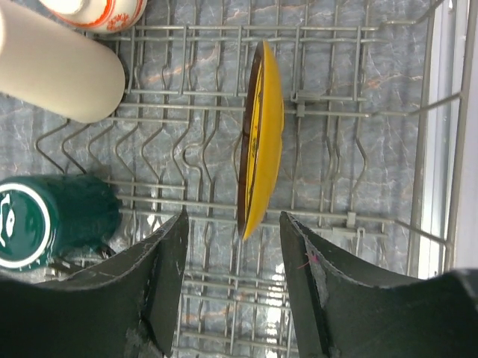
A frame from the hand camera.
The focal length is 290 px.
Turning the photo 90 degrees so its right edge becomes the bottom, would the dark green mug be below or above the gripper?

Above.

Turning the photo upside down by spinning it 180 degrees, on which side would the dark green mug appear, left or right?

Right.

